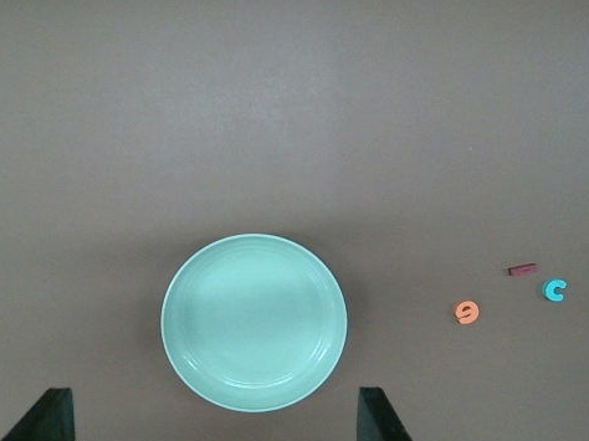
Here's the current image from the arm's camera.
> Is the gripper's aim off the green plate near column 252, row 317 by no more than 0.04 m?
No
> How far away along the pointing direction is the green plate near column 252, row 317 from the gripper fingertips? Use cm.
36.1 cm
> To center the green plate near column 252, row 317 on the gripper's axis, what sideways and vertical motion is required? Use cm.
Right by 1.6 cm / down by 8.1 cm
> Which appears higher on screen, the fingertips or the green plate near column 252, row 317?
The green plate near column 252, row 317
